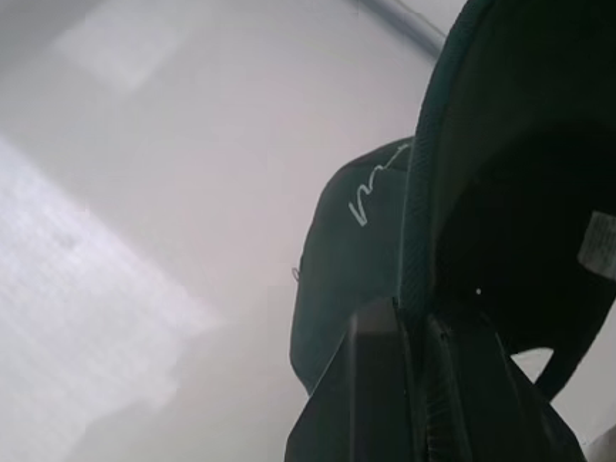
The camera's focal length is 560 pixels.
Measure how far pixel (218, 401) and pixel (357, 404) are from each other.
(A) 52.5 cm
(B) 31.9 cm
A
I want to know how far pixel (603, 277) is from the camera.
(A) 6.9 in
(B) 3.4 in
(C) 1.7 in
A
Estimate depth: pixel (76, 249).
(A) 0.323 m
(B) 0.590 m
B
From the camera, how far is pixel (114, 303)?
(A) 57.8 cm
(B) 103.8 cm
A
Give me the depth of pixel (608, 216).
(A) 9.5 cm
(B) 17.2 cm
B
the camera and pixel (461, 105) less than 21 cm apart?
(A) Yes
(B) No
A
